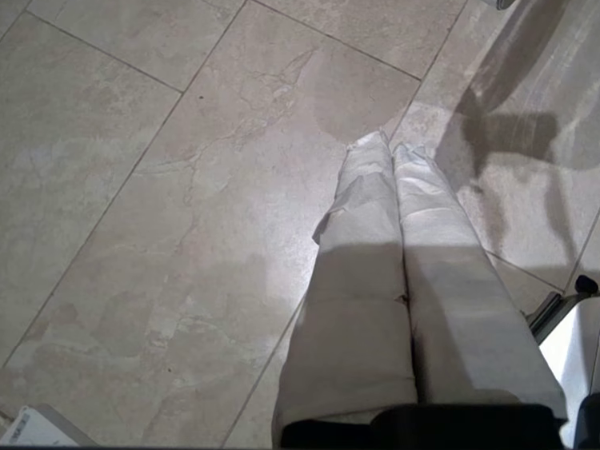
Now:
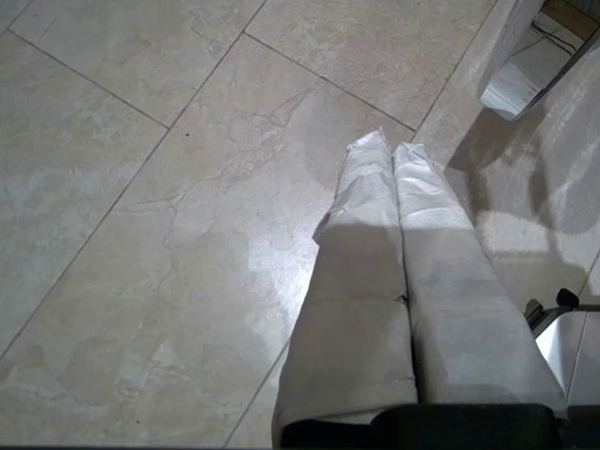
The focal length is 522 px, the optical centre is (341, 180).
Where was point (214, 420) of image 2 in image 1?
[242, 365]
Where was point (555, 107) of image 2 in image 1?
[558, 49]
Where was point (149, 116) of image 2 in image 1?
[163, 82]
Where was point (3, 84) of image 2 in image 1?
[23, 61]
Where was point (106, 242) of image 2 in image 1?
[129, 203]
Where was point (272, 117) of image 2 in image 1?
[281, 76]
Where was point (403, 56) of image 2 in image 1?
[405, 10]
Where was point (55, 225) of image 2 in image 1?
[80, 189]
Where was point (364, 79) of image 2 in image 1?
[368, 34]
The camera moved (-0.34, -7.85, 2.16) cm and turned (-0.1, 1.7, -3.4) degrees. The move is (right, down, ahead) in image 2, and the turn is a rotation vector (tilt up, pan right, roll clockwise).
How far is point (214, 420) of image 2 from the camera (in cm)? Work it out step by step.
Same point in image 1: (242, 365)
Lens distortion: small
With the camera's turn undone = (242, 365) rotated by (0.1, -1.7, 3.4) degrees = (215, 358)
Parallax in y = 358 - 420 = -62 px
Pixels from centre = 358 - 180 = 178 px
Depth = (focal length · move down - pixels from centre · move ahead) / parallax = (522 · (-7.85) - 178 · 2.16) / (-62) = (-4097.7 - 384.48) / (-62) = -4482.18 / (-62) = 72.3 cm
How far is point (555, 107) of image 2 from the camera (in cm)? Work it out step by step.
Same point in image 1: (558, 49)
Lens distortion: small
With the camera's turn undone = (558, 49) rotated by (0.1, -1.7, 3.4) degrees = (547, 62)
Parallax in y = 62 - 107 = -45 px
Pixels from centre = 62 - 180 = -118 px
Depth = (focal length · move down - pixels from centre · move ahead) / parallax = (522 · (-7.85) - (-118) · 2.16) / (-45) = (-4097.7 - (-254.88)) / (-45) = -3842.82 / (-45) = 85.4 cm
